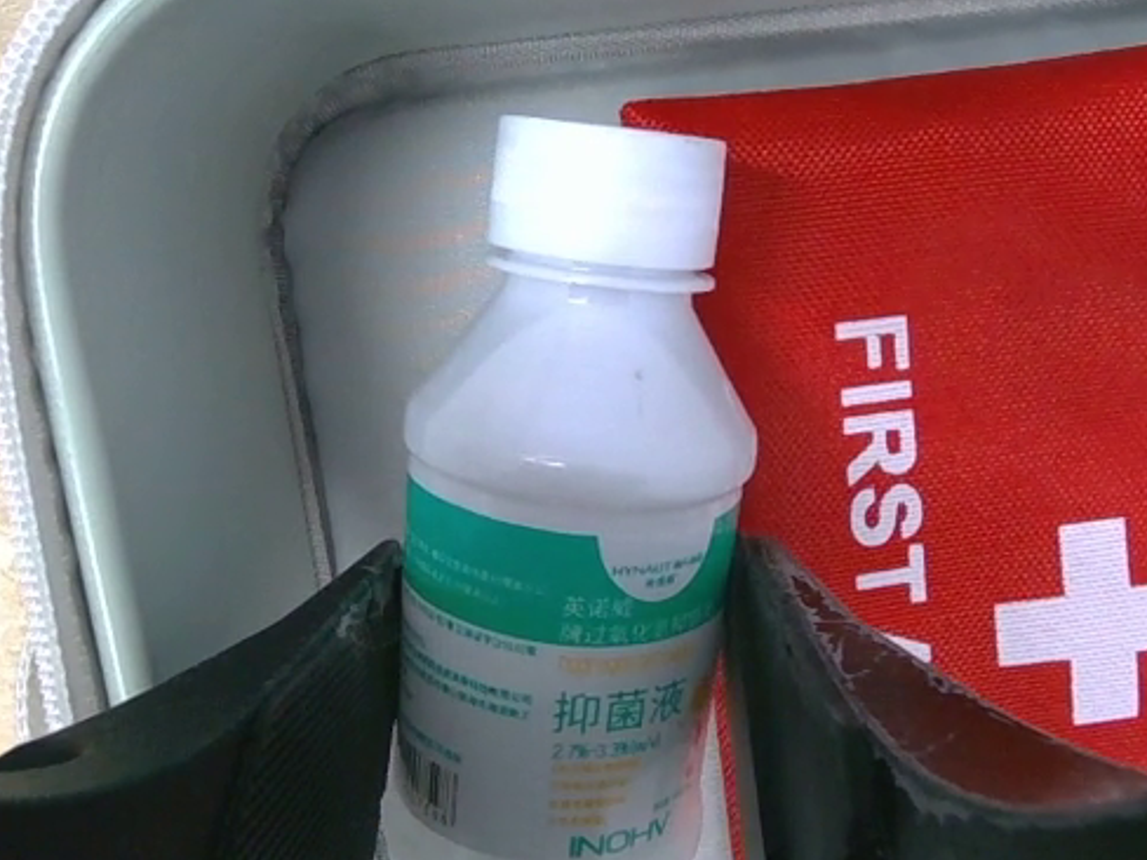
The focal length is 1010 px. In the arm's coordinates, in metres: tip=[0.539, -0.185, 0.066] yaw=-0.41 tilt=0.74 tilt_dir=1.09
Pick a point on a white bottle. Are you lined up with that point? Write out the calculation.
White bottle: at (577, 421)
Going straight down, the gripper lands at: (585, 561)
Offset right in the image ≈ -0.002 m
Offset up in the image ≈ 0.024 m
Image right, in the arm's axes = (cos(yaw), sin(yaw)) = (cos(-0.41), sin(-0.41)) = (0.917, -0.399)
Image up, in the arm's axes = (-sin(yaw), cos(yaw)) = (0.399, 0.917)
Move = offset right × image right + offset up × image up = -0.002 × (0.917, -0.399) + 0.024 × (0.399, 0.917) = (0.008, 0.023) m
Target = tip + move = (0.539, -0.185) + (0.008, 0.023) = (0.547, -0.162) m
Length of the move = √(0.008² + 0.023²) = 0.024 m
Lined up (within 0.02 m)? 0.024 ≥ 0.02, so no
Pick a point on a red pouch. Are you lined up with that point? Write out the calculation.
Red pouch: at (1061, 308)
Going straight down, the gripper lands at: (585, 561)
Offset right in the image ≈ 0.080 m
Offset up in the image ≈ 0.038 m
Image right, in the arm's axes = (cos(yaw), sin(yaw)) = (cos(-0.41), sin(-0.41)) = (0.917, -0.399)
Image up, in the arm's axes = (-sin(yaw), cos(yaw)) = (0.399, 0.917)
Move = offset right × image right + offset up × image up = 0.080 × (0.917, -0.399) + 0.038 × (0.399, 0.917) = (0.089, 0.003) m
Target = tip + move = (0.539, -0.185) + (0.089, 0.003) = (0.628, -0.182) m
Length of the move = √(0.089² + 0.003²) = 0.089 m
Lined up (within 0.02 m)? 0.089 ≥ 0.02, so no
